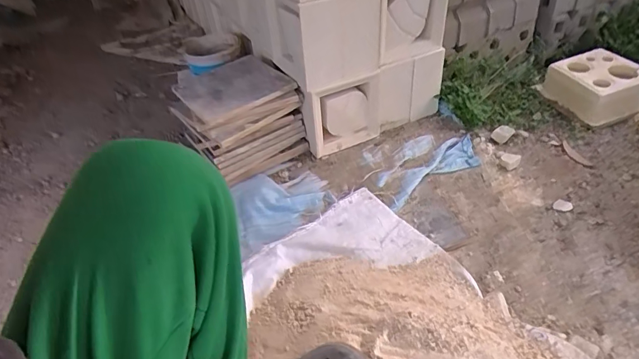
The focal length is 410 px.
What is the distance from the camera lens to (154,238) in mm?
294

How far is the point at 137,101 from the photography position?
1.391 meters

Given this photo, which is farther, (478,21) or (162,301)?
(478,21)

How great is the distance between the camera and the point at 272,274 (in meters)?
0.832

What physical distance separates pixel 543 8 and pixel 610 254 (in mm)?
854

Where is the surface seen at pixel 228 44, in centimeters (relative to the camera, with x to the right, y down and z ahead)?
(-27.7, -40.8, 125.9)

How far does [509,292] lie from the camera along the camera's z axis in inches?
30.74

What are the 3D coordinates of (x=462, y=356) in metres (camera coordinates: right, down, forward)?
(0.212, 0.262, 0.609)

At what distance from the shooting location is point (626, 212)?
901 mm

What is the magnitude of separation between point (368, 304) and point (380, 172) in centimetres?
40.7

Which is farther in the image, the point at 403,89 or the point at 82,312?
the point at 403,89

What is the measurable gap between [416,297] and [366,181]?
35.6 cm

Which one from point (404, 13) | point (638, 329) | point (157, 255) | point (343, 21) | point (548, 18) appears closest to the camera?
point (157, 255)

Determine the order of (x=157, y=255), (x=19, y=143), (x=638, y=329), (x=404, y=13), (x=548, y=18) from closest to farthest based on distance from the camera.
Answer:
(x=157, y=255) → (x=638, y=329) → (x=404, y=13) → (x=19, y=143) → (x=548, y=18)

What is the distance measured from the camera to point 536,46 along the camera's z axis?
1.342 m

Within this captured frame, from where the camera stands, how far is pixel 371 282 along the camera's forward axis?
0.775 metres

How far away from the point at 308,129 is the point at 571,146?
2.311 ft

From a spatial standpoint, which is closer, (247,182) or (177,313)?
(177,313)

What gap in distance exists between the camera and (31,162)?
1144mm

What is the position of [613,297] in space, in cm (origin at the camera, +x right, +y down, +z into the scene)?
(53.0, 21.3, 74.4)

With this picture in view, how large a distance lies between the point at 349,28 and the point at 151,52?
997 mm

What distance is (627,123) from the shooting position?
1153 millimetres

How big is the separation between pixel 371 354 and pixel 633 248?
59.2 cm
